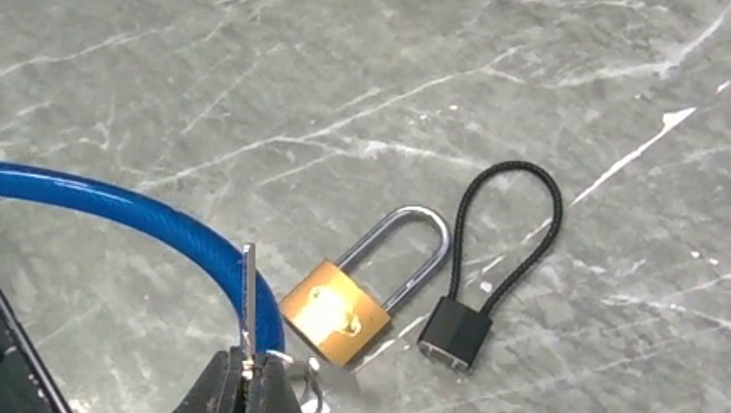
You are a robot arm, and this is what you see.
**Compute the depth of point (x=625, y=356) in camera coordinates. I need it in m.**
Depth: 0.432 meters.

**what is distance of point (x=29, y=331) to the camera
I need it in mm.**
Maybe 465 millimeters.

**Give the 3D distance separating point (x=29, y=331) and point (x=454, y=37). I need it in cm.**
I'd say 35.7 centimeters.

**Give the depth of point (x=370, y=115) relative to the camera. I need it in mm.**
Approximately 512 millimeters.

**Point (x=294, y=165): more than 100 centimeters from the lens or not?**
no

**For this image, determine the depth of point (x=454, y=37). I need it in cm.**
It's about 53.3 centimeters away.

